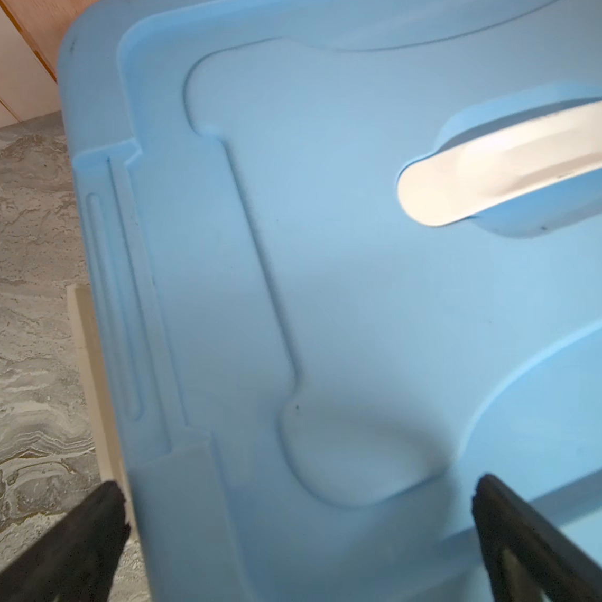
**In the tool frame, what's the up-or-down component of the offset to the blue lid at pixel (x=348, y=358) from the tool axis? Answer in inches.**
up 0.9

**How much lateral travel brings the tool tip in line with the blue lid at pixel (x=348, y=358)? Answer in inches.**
right 0.7

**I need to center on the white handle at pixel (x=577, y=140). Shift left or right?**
right

